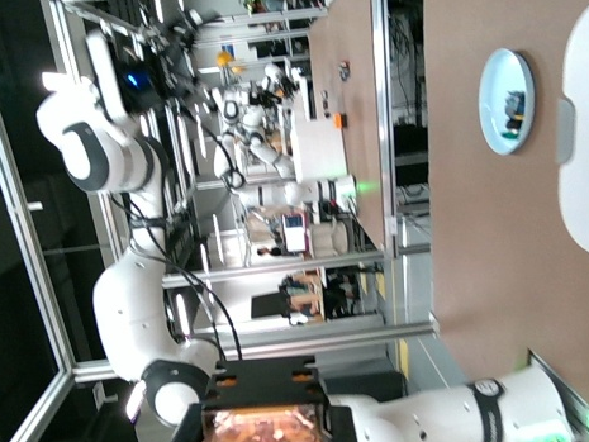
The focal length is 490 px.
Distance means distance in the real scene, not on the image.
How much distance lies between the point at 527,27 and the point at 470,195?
0.417 metres

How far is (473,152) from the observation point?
1.113 metres

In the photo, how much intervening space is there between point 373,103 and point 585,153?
67.55 inches

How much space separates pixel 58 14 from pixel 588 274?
80.98 inches

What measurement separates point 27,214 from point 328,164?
5.929 feet

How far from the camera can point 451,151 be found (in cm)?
124.2

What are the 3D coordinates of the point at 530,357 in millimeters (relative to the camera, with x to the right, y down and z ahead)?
(458, 266, 921)

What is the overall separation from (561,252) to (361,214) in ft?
6.165

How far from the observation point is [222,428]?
5.19 inches

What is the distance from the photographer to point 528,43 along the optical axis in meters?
0.835

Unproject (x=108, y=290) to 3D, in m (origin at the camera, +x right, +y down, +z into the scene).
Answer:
(-0.286, 0.108, 0.754)

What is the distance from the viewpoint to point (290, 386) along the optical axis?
0.470 ft

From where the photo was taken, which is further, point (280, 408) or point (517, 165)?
point (517, 165)

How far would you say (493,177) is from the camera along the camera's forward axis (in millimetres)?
1020

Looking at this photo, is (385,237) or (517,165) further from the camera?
(385,237)

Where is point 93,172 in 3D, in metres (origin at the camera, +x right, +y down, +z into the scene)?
(-0.282, -0.067, 0.699)

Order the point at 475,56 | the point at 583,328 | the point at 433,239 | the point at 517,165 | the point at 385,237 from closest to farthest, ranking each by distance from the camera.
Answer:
1. the point at 583,328
2. the point at 517,165
3. the point at 475,56
4. the point at 433,239
5. the point at 385,237

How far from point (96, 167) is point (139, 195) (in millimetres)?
83

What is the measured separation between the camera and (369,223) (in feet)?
8.160

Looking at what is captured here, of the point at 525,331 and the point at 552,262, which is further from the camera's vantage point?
the point at 525,331

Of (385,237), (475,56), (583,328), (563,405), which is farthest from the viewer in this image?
(385,237)

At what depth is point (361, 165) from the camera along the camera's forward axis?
2528mm

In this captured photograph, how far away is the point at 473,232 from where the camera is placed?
115.8 centimetres
